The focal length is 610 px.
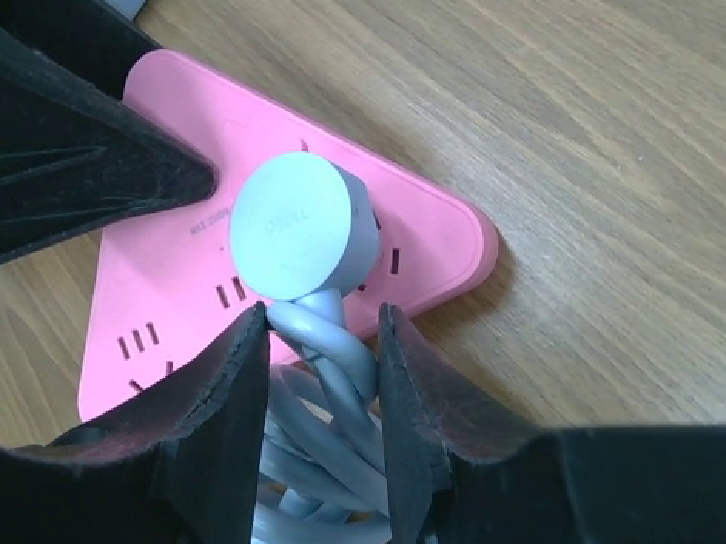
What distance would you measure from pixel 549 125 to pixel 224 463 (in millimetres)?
157

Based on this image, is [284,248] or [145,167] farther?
[145,167]

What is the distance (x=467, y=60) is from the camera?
21.1 cm

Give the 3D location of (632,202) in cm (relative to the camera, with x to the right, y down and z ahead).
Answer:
(8.1, -2.1, 18.3)

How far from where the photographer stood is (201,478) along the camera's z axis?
0.070m

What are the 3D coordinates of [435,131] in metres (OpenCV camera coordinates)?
(0.025, -0.049, 0.211)

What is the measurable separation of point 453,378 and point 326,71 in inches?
6.55

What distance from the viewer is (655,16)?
18.9cm

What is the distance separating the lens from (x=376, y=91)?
0.222m

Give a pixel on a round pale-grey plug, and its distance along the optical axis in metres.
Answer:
[295, 230], 0.143 metres

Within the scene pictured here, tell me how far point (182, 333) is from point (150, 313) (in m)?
0.014

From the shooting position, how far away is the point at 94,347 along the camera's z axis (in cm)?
20.6

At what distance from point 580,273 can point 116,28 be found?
176mm

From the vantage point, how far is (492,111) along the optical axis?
0.671ft

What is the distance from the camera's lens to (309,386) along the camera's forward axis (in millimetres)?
148

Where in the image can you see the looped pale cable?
[329, 407]

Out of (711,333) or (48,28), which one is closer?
(711,333)

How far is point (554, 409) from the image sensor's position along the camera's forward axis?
182 mm
